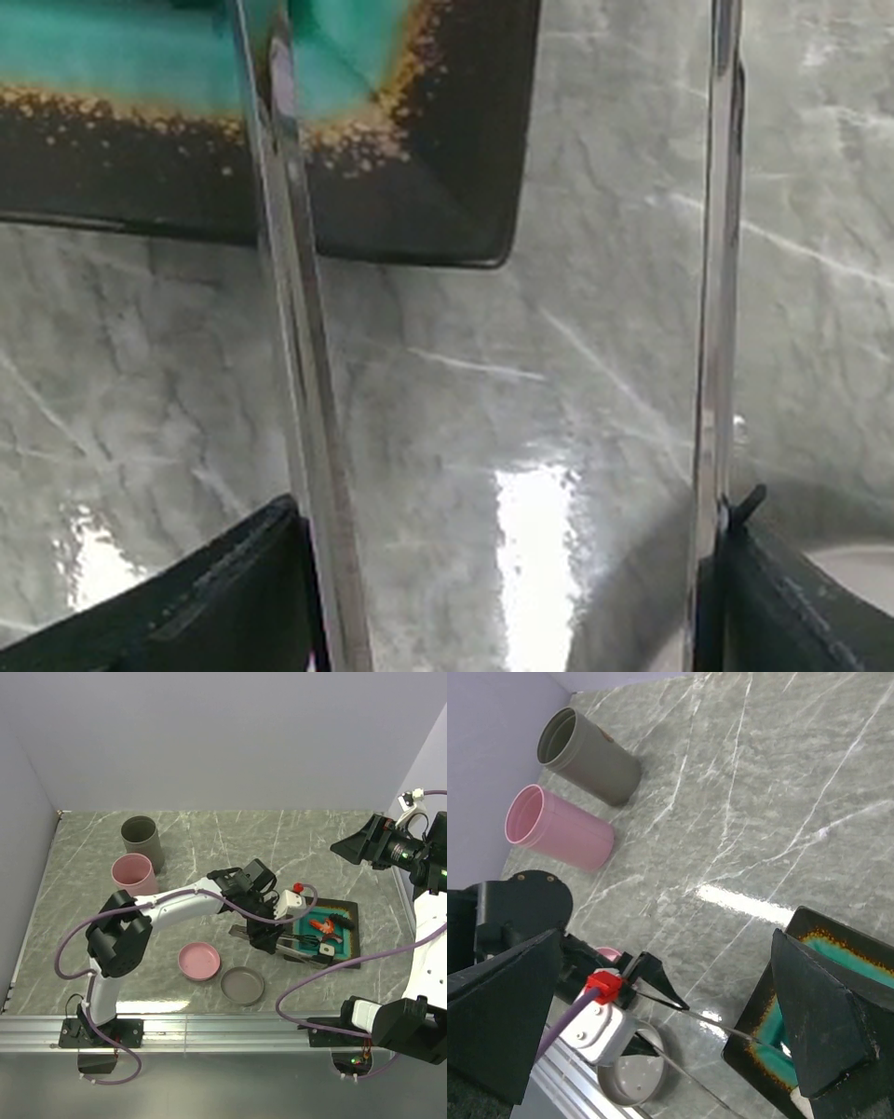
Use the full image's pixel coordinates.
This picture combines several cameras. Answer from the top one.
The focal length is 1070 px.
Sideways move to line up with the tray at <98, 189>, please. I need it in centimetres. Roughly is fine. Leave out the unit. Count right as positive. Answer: -8
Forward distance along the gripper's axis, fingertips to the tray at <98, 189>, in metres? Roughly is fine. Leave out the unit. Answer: 0.07
